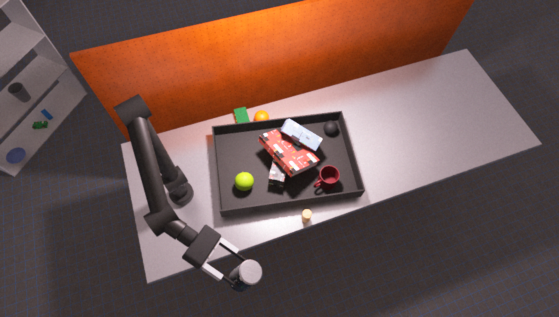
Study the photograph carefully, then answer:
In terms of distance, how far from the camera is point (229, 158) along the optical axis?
1586mm

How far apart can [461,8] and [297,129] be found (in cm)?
115.2

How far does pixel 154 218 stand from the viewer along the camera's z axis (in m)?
1.040

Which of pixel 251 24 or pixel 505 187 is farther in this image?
pixel 505 187

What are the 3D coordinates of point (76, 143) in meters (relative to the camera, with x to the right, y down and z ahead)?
(-1.366, -0.100, 2.387)

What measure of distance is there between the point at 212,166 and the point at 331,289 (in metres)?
1.035

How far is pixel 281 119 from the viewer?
161.2 cm

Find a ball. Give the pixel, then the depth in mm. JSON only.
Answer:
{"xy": [330, 127], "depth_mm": 1608}

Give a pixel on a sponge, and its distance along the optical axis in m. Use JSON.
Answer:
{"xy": [241, 115], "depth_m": 1.659}

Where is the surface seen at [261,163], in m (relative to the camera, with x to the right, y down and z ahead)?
(-0.081, 0.022, 1.580)

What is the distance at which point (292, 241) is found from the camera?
2.141m

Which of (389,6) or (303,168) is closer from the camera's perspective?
(303,168)

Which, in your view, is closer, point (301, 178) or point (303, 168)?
point (303, 168)

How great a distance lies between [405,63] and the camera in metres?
2.114

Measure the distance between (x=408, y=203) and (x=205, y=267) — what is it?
162.2cm

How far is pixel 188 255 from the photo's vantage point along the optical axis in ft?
3.402

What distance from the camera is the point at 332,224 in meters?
2.199

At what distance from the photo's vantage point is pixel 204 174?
5.080 feet

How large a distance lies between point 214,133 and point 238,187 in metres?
0.309

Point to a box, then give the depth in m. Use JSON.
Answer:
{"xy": [277, 175], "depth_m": 1.474}
